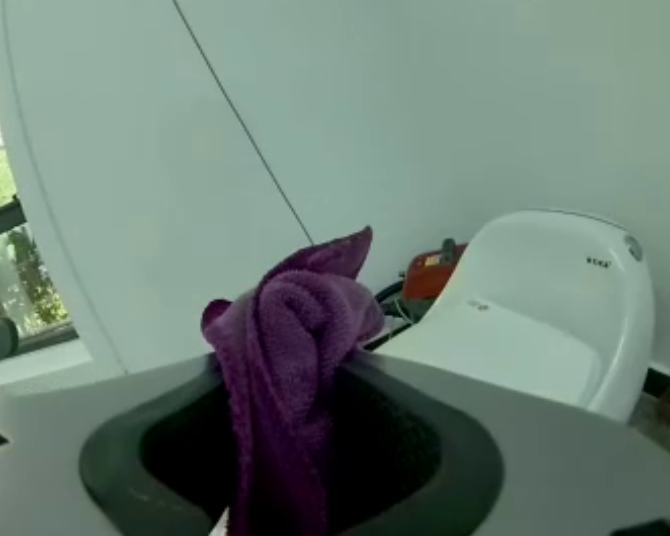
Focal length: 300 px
Input: The spot at pixel (x=235, y=11) and the purple cloth at (x=286, y=377): distance in inches? Just the number.
Output: 45.6
Input: Could you estimate how much farther the purple cloth at (x=286, y=377) is from the camera than the spot at pixel (x=183, y=409) in inches? Just the number.
Output: 0.9
Input: Quick one: depth of the spot at pixel (x=144, y=324) in inches? Just the number.
Output: 38.8
Input: the depth at the spot at pixel (x=235, y=11) in inches? Just the number.
Output: 30.0
